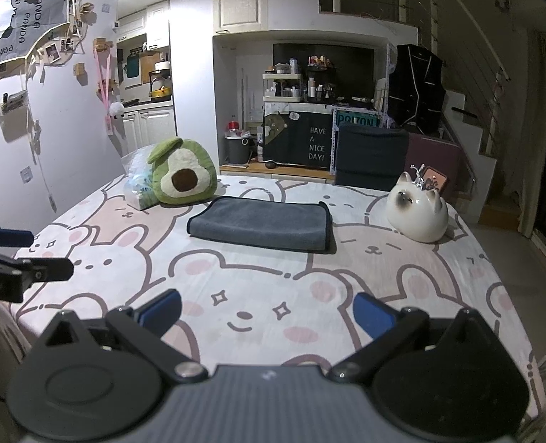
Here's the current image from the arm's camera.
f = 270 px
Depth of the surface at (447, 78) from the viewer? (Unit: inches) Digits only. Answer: 61.4
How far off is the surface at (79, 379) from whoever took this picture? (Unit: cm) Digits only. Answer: 4.1
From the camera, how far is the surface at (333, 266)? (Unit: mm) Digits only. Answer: 471
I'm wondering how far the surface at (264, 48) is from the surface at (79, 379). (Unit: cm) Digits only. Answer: 273.6
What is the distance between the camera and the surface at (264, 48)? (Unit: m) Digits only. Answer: 2.176
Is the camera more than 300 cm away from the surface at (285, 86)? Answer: No.
